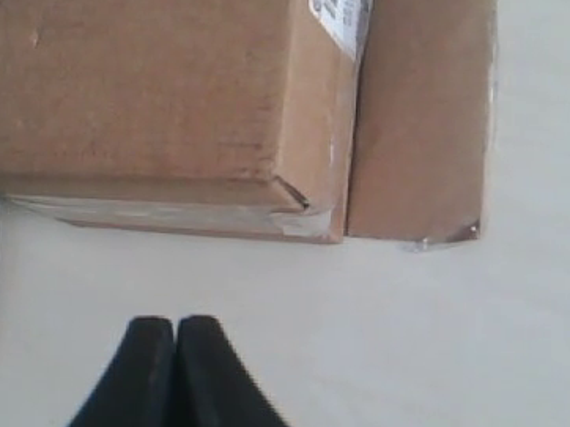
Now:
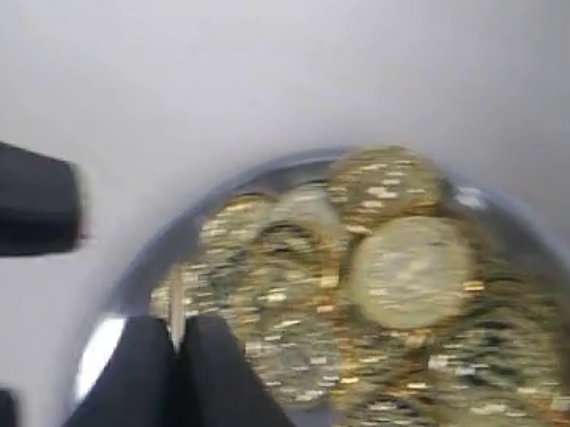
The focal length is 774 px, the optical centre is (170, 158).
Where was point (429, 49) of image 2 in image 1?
out of view
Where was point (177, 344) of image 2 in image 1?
on the gripper
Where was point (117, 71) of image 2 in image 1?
out of view
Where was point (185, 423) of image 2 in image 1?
on the gripper
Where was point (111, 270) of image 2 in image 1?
out of view
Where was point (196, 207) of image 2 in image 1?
out of view
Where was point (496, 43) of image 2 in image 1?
out of view
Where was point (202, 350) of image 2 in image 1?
on the gripper
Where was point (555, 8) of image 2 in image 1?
out of view
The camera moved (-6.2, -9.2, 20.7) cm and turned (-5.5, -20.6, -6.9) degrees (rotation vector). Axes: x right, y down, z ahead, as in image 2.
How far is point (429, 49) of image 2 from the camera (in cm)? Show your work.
Match in image 1: out of view, so can't triangulate
Depth by eye ≈ 25.8 cm
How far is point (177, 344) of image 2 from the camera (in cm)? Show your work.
Match in image 1: it moves with the camera, so can't triangulate
Depth by eye ≈ 10.6 cm
